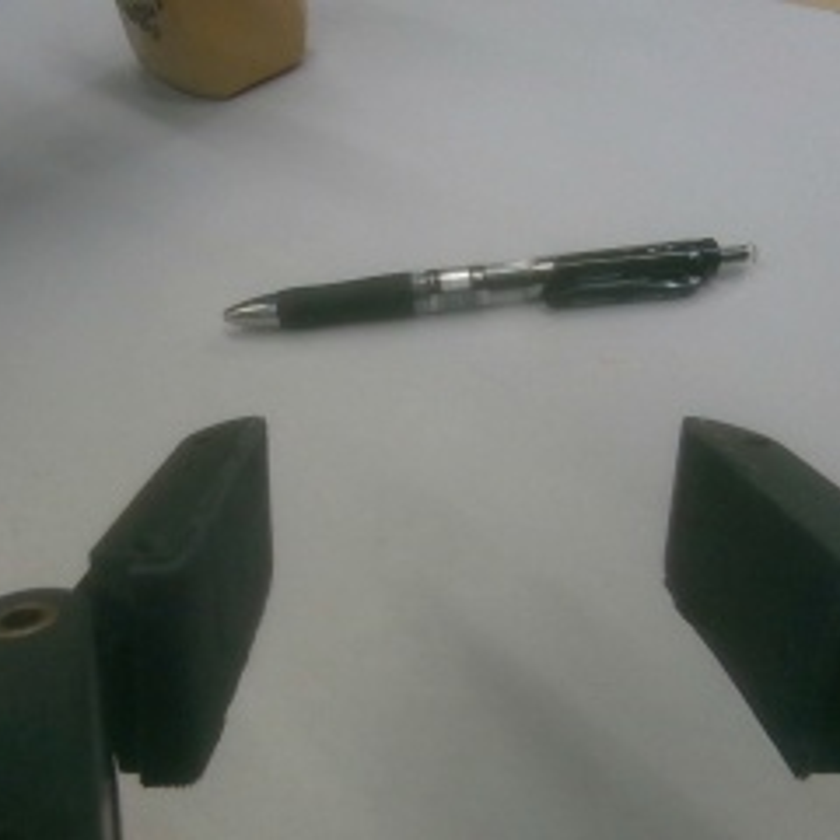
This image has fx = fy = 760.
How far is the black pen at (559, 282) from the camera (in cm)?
22.0
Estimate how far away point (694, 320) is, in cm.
20.7
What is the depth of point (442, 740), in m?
0.140
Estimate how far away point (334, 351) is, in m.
0.213
